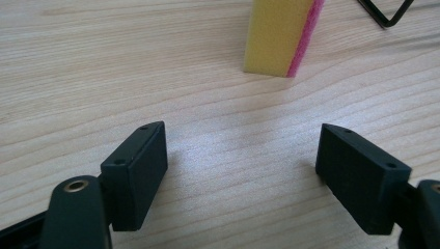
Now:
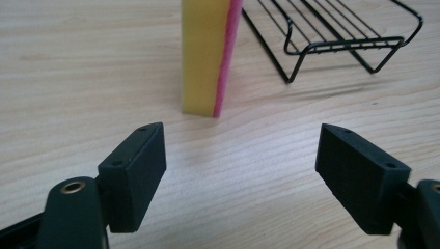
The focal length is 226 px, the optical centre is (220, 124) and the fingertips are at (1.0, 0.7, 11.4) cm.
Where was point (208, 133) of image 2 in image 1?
[281, 98]
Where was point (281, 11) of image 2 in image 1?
out of view
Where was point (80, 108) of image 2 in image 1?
[113, 70]
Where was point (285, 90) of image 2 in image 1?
[383, 38]
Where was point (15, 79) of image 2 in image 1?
[37, 38]
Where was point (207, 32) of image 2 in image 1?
out of view
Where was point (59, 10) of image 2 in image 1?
out of view
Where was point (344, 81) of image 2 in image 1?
out of view
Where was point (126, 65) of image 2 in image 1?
[165, 15]
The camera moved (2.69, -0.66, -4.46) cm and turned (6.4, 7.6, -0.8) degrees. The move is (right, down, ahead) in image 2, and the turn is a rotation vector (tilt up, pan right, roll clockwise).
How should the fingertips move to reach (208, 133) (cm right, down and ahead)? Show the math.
Match in image 1: (281, 98)
Lens distortion: small
With the camera's turn undone = (281, 98) rotated by (-6.4, -7.6, 0.8) degrees = (250, 124)
Shift in x = 250 - 208 = 42 px
Pixels from centre = 250 - 220 = 30 px
Depth = (focal length * move right - pixels from centre * move ahead) / shift = (226 * 2.69 - 30 * (-4.46)) / 42 = (607.94 - (-133.8)) / 42 = 741.74 / 42 = 17.7 cm
Right of the camera = (x - centre x) * depth / focal length = (208 - 220) * 17.7 / 226 = -0.9 cm
Down from the camera = (y - centre y) * depth / focal length = (133 - 124) * 17.7 / 226 = 0.7 cm
Offset = (right, down, depth) - fingertips = (-0.9, 0.7, 17.7) - (1.0, 0.7, 11.4) = (-1.9, 0.0, 6.3) cm
Between the fingers? no
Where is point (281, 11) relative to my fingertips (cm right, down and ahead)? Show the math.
Match in image 1: out of view, so can't triangulate
Estimated depth ≈ 23.8 cm
Right of the camera = (x - centre x) * depth / focal length = (281 - 220) * 23.8 / 226 = 6.4 cm
Down from the camera = (y - centre y) * depth / focal length = (11 - 124) * 23.8 / 226 = -11.9 cm
Offset = (right, down, depth) - fingertips = (6.4, -11.9, 23.8) - (1.0, 0.7, 11.4) = (5.4, -12.6, 12.4) cm
Between the fingers? no
